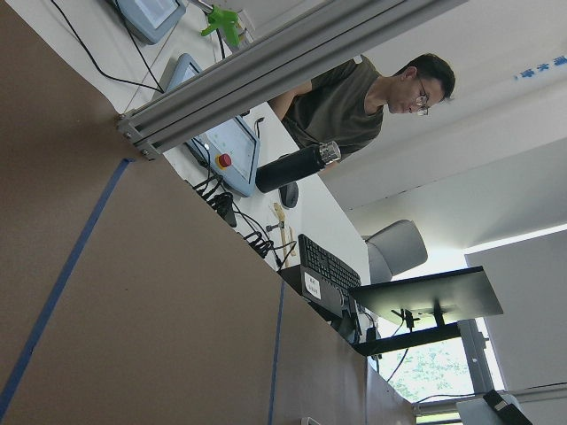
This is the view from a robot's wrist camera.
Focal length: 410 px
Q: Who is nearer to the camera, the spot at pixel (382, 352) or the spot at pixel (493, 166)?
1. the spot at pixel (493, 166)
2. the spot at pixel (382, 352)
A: 2.
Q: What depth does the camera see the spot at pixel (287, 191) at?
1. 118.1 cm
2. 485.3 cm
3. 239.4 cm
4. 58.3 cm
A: 1.
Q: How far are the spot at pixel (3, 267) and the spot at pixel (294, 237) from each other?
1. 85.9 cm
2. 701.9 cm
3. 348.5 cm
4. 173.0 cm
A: 1.
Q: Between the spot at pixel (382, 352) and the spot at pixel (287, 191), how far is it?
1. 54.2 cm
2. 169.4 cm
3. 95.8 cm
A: 1.
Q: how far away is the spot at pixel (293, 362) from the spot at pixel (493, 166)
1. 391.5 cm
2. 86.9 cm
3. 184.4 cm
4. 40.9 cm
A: 3.
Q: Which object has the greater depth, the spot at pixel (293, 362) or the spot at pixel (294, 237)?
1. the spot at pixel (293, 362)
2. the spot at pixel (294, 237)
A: 2.
